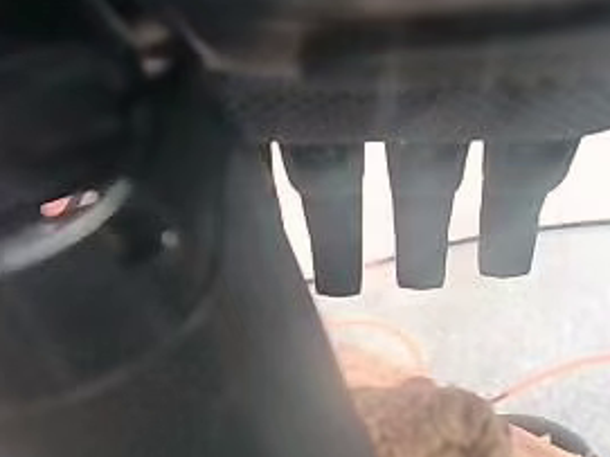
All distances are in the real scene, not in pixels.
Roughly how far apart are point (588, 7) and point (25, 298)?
0.049m

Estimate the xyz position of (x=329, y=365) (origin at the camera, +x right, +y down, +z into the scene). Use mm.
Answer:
(3, 15, 72)

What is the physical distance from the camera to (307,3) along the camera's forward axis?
0.179ft

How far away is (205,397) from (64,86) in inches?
1.09

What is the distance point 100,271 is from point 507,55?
0.038 meters

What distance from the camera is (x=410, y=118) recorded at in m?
0.071

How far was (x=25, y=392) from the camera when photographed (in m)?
0.057

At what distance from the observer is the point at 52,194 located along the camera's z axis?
0.057 meters

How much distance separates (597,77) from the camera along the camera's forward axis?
6.3 centimetres

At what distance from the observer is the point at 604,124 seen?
0.238 ft

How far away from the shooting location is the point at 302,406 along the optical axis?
66mm

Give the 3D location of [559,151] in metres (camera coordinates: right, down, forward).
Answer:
(0.038, -0.011, 0.101)

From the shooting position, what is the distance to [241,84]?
63mm

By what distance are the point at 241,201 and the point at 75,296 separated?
0.017 m

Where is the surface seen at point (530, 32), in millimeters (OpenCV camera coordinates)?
(19, -16, 57)

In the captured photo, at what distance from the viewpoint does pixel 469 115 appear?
0.234 ft
